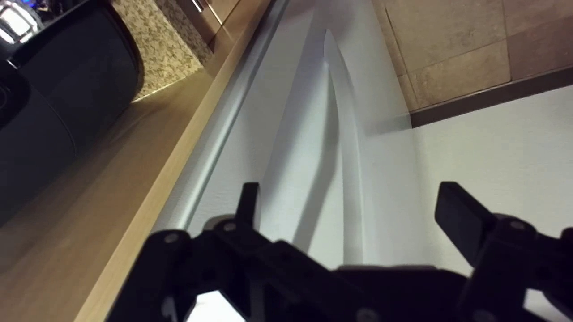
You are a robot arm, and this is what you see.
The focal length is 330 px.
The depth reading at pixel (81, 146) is 0.369 metres.
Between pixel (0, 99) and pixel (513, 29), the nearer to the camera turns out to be pixel (0, 99).
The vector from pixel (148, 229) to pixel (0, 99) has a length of 0.168 metres.
